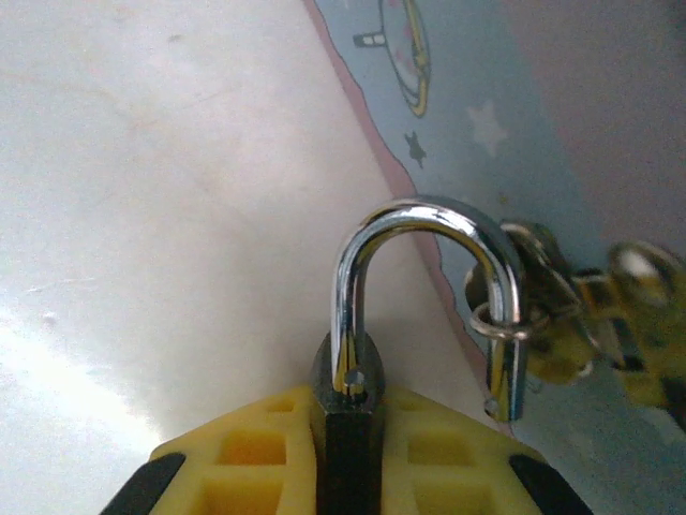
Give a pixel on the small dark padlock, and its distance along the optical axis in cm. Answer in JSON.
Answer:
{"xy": [349, 423], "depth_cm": 6.9}

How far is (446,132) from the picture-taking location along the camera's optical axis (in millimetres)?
98

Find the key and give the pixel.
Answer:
(539, 288)

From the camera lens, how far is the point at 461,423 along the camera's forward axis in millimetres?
74

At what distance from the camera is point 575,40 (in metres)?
0.101

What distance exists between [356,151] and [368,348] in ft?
0.143

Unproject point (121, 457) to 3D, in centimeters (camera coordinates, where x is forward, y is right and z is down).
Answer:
(9.2, -4.8, 4.4)

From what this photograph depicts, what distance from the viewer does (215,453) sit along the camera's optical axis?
67mm

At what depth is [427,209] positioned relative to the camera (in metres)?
0.070

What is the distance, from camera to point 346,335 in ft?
0.248

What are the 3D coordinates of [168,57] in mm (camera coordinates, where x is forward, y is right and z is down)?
(89, -37, -42)

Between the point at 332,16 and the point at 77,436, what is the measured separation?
108 millimetres

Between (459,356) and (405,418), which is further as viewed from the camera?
(459,356)

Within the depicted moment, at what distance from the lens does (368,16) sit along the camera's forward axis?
0.094m

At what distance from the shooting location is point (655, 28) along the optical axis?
0.104 metres

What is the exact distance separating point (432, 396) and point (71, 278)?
0.085 meters

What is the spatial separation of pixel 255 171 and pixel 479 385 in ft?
0.240
